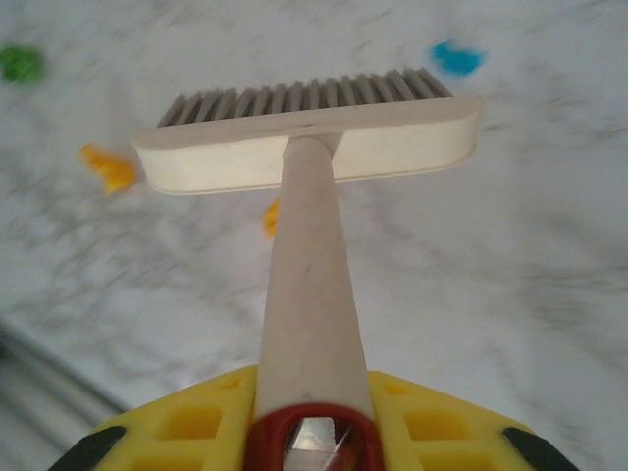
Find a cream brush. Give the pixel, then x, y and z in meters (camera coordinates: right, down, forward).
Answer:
(314, 148), at (0.000, -0.036, 0.153)

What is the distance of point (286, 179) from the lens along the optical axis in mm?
140

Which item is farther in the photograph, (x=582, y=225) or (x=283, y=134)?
(x=582, y=225)

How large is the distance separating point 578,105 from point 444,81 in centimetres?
9.8

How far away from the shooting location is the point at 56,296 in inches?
13.91

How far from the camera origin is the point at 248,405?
0.07 meters

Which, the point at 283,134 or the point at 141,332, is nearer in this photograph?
the point at 283,134

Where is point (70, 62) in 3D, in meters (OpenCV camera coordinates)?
(-0.278, -0.201, 0.436)

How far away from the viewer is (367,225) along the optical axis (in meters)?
0.29

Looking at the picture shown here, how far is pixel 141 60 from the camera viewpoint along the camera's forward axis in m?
0.41

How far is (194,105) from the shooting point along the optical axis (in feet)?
0.67

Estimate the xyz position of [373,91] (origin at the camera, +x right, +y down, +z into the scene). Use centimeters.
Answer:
(3.0, -7.5, 19.7)

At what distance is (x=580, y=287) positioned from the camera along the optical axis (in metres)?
0.25

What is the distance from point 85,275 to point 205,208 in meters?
0.13

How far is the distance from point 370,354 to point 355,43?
265 millimetres

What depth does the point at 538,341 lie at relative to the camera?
0.24m

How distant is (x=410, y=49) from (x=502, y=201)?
153 millimetres

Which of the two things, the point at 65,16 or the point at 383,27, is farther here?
the point at 65,16
